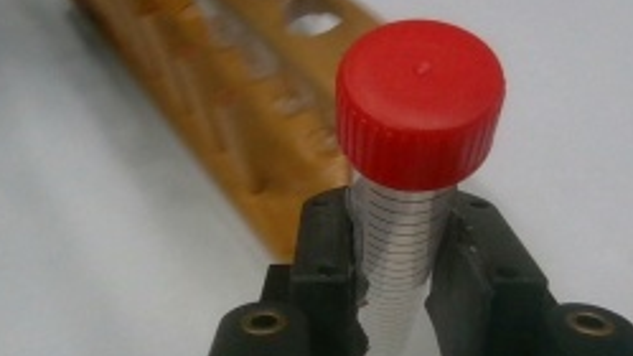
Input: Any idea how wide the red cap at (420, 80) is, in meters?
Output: 0.017 meters
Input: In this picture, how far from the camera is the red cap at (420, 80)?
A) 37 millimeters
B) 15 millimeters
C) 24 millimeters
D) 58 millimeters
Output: D
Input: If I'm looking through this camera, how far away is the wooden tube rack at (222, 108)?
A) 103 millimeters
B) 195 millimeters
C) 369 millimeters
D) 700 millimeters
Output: B
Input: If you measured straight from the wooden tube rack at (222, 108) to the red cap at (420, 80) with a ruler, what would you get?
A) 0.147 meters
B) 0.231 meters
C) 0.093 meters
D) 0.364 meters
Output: A
